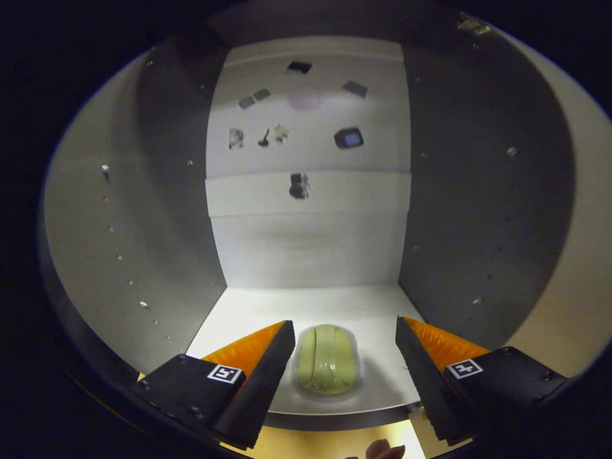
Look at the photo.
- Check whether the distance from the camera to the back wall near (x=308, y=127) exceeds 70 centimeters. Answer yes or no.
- no
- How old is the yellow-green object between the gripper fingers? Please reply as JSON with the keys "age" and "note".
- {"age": null, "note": "The photo can't show how old the object is."}
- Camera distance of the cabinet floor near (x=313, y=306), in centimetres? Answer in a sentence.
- It's about 31.4 centimeters away.
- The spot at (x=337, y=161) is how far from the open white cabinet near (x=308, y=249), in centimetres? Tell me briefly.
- ~16.9 centimeters
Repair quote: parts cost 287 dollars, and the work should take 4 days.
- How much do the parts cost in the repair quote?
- 287 dollars
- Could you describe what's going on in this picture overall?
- A wide-angle view looks into a white, box-like space with grey side walls. Two dark gripper fingers with orange parts and black-and-white square markers reach in from the bottom, with a pale yellow-green rounded object between them. Several small dark and pale shapes appear on the white surface at the back.
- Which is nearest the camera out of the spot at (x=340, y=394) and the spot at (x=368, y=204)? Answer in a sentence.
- The closer one is the spot at (x=340, y=394).
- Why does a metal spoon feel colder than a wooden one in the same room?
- Metal conducts heat away from your hand faster than wood does.
